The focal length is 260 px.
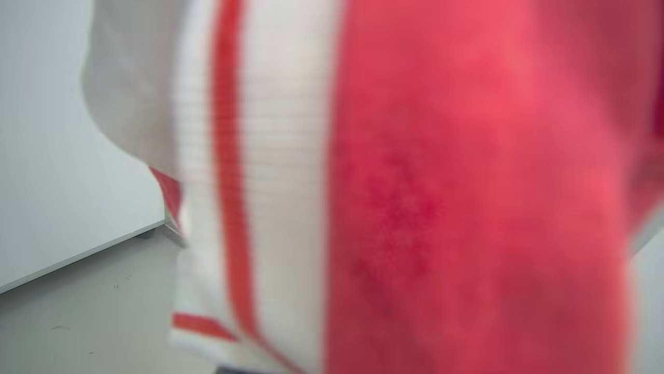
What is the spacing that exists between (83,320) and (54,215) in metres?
0.24

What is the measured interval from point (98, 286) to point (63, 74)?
49.5 cm

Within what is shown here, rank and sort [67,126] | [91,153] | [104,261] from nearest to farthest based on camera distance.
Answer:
[67,126], [91,153], [104,261]

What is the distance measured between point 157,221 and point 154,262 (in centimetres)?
11.8

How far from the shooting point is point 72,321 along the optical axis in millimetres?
521

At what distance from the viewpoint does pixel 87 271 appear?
629 mm

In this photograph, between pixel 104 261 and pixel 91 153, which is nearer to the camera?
pixel 91 153

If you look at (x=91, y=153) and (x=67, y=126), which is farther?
(x=91, y=153)

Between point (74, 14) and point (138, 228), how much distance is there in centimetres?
51.9

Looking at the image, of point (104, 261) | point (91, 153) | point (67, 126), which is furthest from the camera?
point (104, 261)

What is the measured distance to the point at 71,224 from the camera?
0.54 meters

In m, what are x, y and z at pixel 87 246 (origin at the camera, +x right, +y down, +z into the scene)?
(-0.589, 0.144, 0.591)

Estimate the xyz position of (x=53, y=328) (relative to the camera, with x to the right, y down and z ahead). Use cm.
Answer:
(-58.6, 29.9, 49.8)

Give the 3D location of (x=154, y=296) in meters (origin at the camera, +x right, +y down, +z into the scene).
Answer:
(-0.449, 0.278, 0.633)

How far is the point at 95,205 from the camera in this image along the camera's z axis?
56.8 cm

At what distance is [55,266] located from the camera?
1.786 ft

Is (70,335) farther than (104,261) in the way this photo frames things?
No

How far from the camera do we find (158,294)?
641 millimetres

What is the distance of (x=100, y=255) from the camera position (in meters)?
0.68

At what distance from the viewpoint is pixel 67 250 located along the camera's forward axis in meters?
0.55

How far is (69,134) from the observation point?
46.4cm

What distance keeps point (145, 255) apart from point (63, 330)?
0.818ft

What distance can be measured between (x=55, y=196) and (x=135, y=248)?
0.30 metres
